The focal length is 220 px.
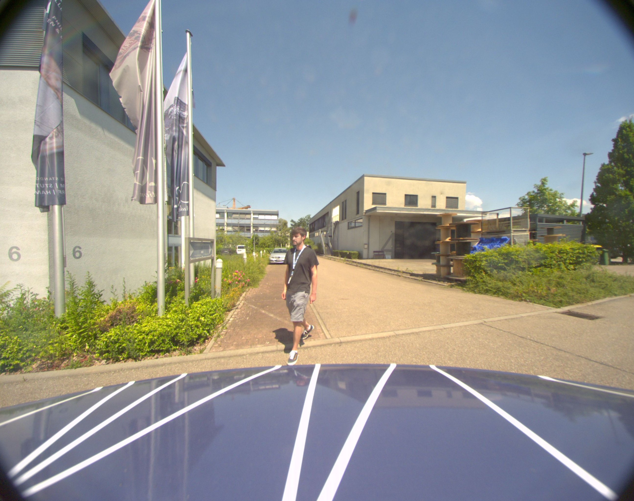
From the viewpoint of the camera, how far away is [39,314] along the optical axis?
151 inches

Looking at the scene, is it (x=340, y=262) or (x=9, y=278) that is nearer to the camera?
(x=9, y=278)

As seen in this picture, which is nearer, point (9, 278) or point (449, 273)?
point (9, 278)

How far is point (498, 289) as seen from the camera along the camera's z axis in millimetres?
6589

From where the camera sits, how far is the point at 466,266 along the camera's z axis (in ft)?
25.2

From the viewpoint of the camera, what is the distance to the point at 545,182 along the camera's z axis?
854 inches

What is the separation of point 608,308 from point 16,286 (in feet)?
50.3

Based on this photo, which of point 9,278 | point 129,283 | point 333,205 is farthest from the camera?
point 333,205

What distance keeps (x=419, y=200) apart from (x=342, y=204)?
11.0m

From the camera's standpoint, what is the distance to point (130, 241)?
9.06m

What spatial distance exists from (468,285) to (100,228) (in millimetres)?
12721

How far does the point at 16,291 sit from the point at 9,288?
18 centimetres

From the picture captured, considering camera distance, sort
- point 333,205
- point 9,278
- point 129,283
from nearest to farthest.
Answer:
point 9,278, point 129,283, point 333,205

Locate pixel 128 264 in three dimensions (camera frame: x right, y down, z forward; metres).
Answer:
(-7.65, 0.46, 8.96)

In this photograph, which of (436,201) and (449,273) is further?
(436,201)

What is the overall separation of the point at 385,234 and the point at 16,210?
24.2 metres

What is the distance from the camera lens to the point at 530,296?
5963 millimetres

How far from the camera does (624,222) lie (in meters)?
13.9

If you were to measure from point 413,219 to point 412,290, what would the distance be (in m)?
18.7

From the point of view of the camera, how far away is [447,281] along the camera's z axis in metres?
8.87

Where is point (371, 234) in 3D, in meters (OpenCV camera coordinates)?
(5.85, -2.00, 24.24)

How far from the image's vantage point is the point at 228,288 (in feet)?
24.1

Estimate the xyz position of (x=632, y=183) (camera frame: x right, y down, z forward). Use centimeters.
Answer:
(1945, -430, 1376)
